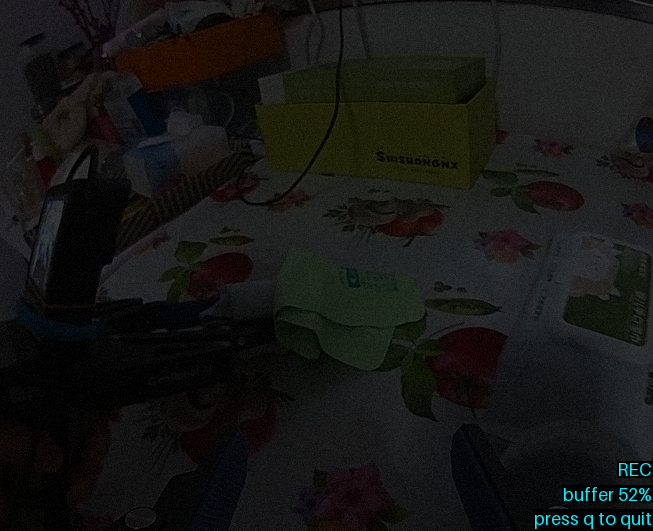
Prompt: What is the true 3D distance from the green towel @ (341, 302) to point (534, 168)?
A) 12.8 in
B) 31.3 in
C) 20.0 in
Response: A)

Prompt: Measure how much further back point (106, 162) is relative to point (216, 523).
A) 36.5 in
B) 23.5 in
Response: B)

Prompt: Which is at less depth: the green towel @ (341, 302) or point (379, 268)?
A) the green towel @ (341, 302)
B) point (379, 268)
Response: A)

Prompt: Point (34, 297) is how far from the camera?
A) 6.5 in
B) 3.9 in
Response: A)

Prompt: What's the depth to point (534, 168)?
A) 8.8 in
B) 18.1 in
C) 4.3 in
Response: B)

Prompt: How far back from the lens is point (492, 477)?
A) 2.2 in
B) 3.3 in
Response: B)

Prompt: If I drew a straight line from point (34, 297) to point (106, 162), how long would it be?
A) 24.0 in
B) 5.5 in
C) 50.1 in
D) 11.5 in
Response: A)

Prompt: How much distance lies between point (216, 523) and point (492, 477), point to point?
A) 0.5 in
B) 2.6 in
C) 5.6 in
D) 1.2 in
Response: B)

